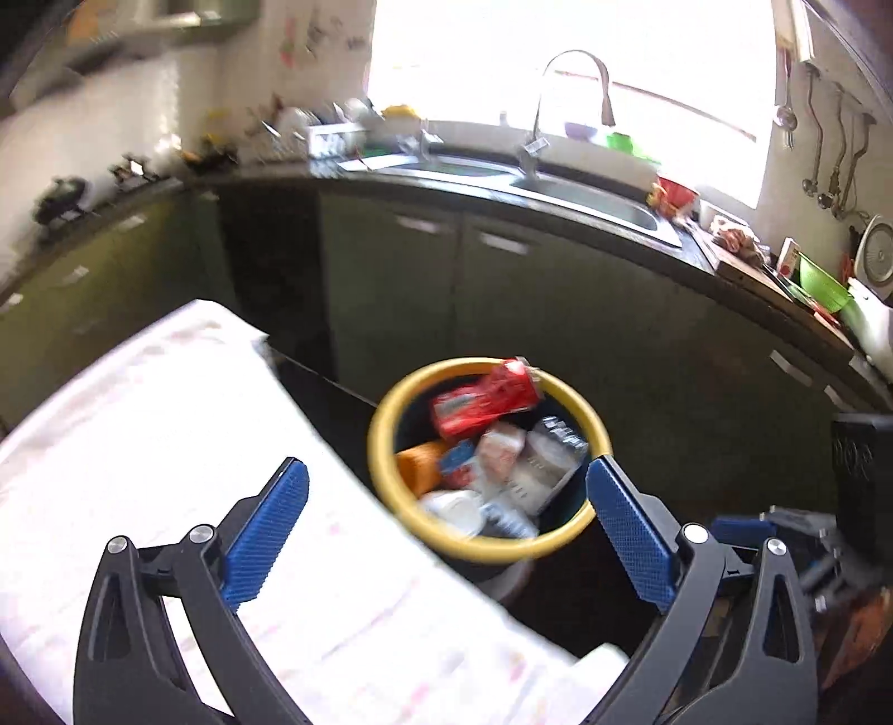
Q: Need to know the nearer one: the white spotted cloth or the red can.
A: The white spotted cloth.
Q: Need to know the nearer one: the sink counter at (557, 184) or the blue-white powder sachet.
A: The blue-white powder sachet.
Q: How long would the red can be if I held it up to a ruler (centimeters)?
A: 11 cm.
